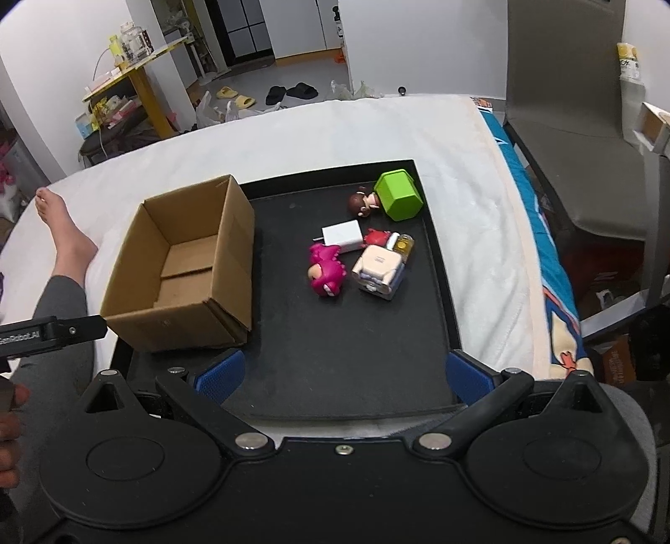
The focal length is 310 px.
[INFO] front-most of the spot at <361, 422>, the spot at <212, 106>: spot at <361, 422>
[INFO] d_depth(the spot at <113, 119>, the spot at <447, 298>) (millimeters): 906
[INFO] nearer the camera, the spot at <452, 215> or the spot at <231, 155>: spot at <452, 215>
[INFO] camera range to the spot at <452, 164> (millimeters): 474
[INFO] line length the spot at <452, 164> to the spot at <113, 119> (millimeters): 1798
